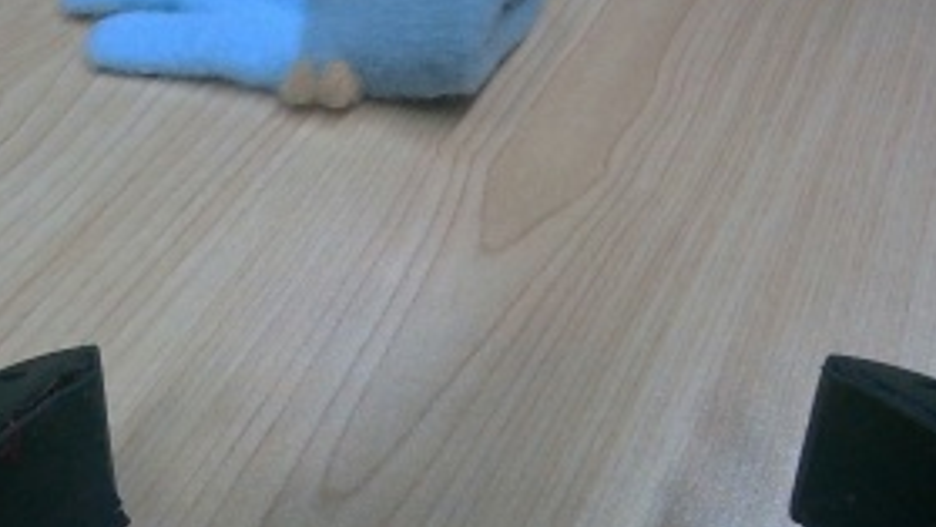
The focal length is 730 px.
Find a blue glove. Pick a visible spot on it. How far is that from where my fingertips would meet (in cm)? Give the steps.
Where the fingertips would meet: at (447, 404), depth ≈ 11.4 cm
Blue glove: at (323, 28), depth ≈ 16.9 cm
Forward = object depth - fingertip depth = 16.9 - 11.4 = 5.5 cm
Right of the fingertips ≈ -2.4 cm
Down from the fingertips ≈ -8.4 cm
Total distance = sqrt(forward^2 + right^2 + down^2) = sqrt(5.5^2 + (-2.4)^2 + (-8.4)^2) = 10.3 cm
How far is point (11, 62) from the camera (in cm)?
19.2
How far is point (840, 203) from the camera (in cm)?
14.7
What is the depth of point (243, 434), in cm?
12.5
